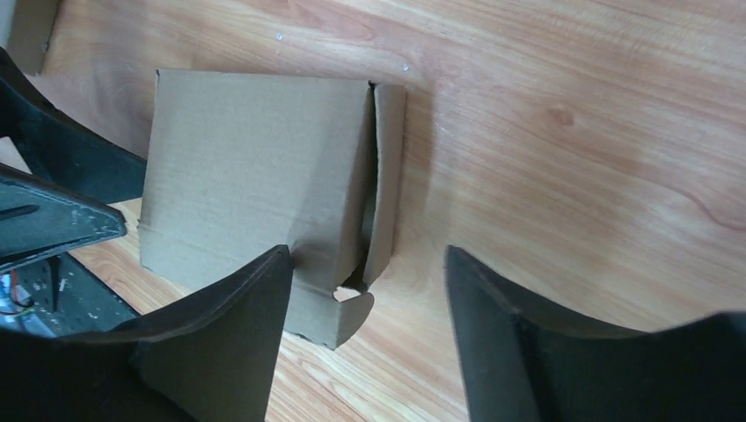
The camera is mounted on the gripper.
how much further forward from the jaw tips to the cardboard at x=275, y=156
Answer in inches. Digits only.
1.4
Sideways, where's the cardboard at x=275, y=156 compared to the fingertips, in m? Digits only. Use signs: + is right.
-0.033
